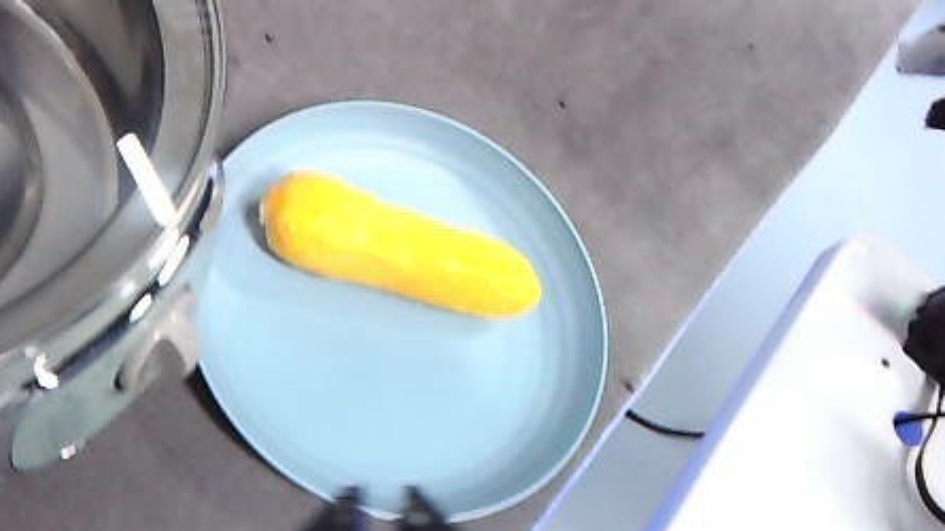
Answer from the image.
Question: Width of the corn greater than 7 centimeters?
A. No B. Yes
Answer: A. No

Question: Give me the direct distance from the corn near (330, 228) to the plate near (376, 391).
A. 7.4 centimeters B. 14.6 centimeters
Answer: A. 7.4 centimeters

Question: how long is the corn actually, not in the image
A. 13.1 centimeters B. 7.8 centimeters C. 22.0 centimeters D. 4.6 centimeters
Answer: A. 13.1 centimeters

